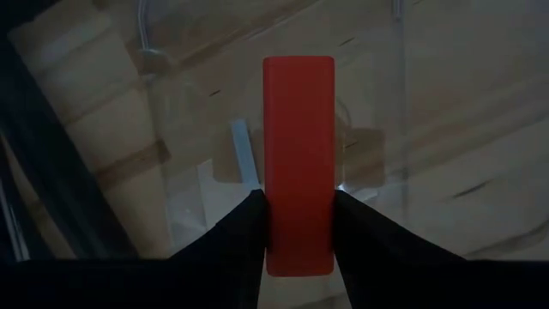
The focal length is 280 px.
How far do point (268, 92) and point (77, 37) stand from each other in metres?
0.142

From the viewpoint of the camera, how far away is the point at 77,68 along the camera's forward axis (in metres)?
0.165

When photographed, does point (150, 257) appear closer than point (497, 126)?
No

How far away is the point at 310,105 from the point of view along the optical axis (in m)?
0.093

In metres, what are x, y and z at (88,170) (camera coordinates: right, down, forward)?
(-0.120, 0.008, 0.176)

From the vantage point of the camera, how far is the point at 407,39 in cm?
15.1

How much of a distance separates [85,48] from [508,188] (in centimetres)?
26.3

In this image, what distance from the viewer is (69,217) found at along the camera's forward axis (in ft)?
0.570

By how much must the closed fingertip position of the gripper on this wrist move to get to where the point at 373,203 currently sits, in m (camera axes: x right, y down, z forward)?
(0.048, 0.009, 0.057)

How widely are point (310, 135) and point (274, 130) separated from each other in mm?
12

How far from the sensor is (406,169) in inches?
6.41

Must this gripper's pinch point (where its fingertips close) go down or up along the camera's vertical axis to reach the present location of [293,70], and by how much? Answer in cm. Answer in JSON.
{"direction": "up", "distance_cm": 4.8}

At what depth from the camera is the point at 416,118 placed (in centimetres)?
15.8

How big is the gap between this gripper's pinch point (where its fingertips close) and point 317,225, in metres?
0.015

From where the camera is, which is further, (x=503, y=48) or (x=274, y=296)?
(x=274, y=296)

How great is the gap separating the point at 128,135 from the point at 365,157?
145mm

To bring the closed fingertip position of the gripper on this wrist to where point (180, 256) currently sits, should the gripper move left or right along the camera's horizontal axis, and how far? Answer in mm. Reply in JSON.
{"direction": "left", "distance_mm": 31}

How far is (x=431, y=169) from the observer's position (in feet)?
0.532

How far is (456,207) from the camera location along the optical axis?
165mm

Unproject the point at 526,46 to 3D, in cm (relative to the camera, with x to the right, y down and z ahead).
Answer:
(13.4, -5.9, 14.8)

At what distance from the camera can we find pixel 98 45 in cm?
16.2

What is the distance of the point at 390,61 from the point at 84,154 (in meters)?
0.193

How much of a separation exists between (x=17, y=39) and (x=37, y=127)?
0.053 meters

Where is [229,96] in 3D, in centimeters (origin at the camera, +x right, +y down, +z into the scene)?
(-2.7, -3.5, 16.2)

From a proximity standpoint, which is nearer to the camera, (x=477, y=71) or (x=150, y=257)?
(x=477, y=71)
